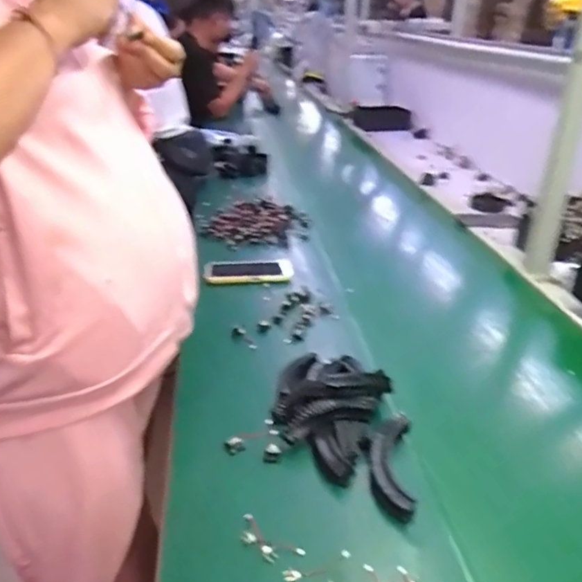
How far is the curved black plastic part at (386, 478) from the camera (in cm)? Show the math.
Edges: (390, 416), (398, 524)
Physical size: about 12.6 cm
Size in the image = sqrt((398 - 390)^2 + (524 - 416)^2) = 108 px
Focal length: about 550 px
Distance = focal length * physical size / size in the image = 550 * 12.6 / 108 = 64.2 cm
